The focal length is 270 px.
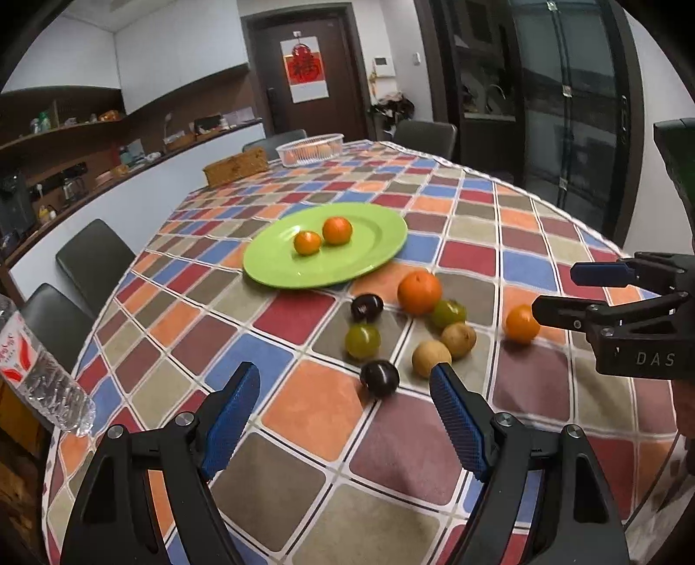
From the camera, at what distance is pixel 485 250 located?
29.5 centimetres

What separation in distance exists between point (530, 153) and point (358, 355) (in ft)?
5.064

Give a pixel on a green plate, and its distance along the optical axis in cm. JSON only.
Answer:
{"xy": [369, 257], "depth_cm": 29.5}

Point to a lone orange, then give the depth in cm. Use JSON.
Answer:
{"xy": [521, 324], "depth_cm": 17.6}

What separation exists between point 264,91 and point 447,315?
247.5 cm

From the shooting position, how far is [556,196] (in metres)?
1.003

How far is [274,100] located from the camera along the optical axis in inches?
72.43

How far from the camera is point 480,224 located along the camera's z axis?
1.136 feet

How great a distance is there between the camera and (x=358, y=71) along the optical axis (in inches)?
68.67

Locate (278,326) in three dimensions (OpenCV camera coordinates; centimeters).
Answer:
(-6.4, 3.0, 25.4)

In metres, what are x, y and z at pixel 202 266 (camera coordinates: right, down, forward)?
(-0.229, -0.047, 0.388)

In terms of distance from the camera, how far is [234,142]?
1.620m

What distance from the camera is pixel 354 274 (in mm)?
263

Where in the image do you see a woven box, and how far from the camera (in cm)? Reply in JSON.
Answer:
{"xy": [236, 167], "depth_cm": 87.5}

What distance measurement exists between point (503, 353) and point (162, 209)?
80.89 inches

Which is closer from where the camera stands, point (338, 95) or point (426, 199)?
point (426, 199)

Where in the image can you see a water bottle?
(39, 370)

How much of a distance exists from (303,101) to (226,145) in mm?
867

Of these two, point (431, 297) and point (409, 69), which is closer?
point (431, 297)

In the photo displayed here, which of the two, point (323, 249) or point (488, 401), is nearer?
point (488, 401)

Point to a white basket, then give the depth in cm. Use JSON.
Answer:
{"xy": [309, 149], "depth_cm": 83.2}

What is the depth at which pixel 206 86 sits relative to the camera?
143.3 centimetres
